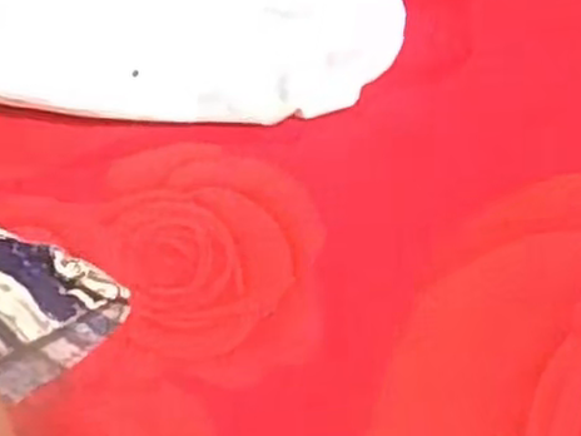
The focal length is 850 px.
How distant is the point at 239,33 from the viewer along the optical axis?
0.36 meters

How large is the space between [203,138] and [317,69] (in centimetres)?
5.6

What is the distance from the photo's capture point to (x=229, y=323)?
1.041ft

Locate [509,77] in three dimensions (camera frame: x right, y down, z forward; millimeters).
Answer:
(97, -63, 367)

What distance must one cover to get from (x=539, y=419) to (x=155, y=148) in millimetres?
186

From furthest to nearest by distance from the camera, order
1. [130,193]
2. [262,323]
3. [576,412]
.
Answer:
[130,193], [262,323], [576,412]

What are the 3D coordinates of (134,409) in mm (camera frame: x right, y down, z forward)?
(-52, 64, 303)

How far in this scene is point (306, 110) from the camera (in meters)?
0.36

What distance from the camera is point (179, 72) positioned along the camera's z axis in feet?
1.18

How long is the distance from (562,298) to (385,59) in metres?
0.13

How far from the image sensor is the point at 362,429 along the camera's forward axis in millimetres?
292

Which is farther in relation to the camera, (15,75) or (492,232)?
(15,75)

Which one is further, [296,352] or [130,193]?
[130,193]

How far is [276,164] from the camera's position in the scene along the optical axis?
35.2cm

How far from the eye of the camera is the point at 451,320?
1.011 feet

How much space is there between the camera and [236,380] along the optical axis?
305 millimetres

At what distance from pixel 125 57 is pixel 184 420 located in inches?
5.99

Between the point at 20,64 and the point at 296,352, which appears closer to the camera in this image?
the point at 296,352

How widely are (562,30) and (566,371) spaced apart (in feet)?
0.54

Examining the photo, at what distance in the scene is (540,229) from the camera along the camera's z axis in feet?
1.06

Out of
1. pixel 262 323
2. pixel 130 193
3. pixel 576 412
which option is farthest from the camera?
pixel 130 193

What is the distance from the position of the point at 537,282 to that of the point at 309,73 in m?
0.13

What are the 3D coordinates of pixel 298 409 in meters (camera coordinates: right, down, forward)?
(0.003, 0.065, 0.298)
